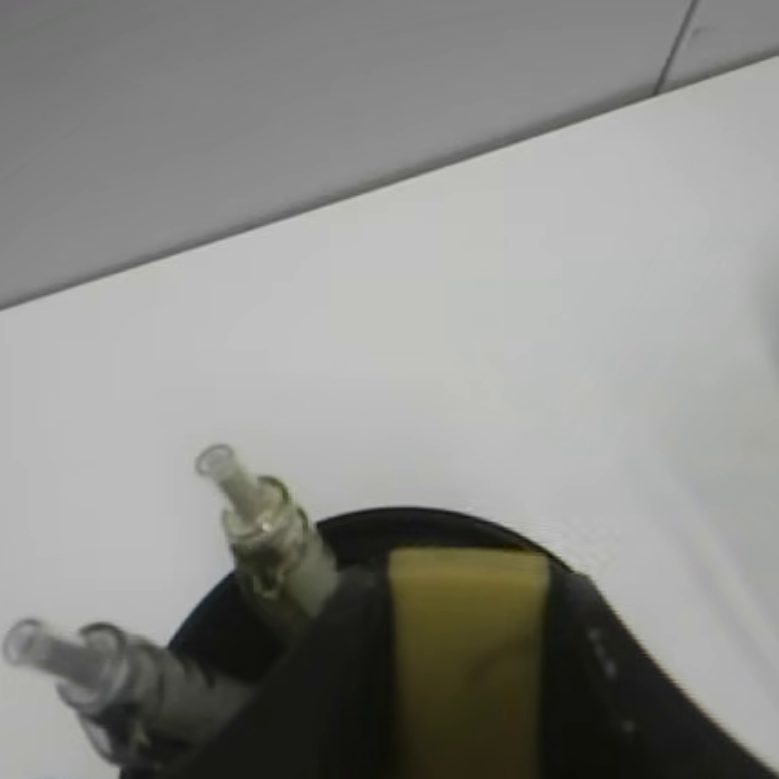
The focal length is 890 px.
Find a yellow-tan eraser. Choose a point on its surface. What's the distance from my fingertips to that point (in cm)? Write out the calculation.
Where the fingertips would meet: pixel (466, 660), depth: about 12.0 cm
Yellow-tan eraser: pixel (468, 676), depth: about 10.6 cm
Ahead = object depth - fingertip depth = 10.6 - 12.0 = -1.4 cm
Right of the fingertips: about 0.0 cm
Down from the fingertips: about -0.2 cm
Distance = sqrt(ahead^2 + right^2 + down^2) = sqrt((-1.4)^2 + 0.0^2 + (-0.2)^2) = 1.4 cm
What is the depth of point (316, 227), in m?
0.30
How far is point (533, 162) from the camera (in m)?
0.32
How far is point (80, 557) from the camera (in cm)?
23.8
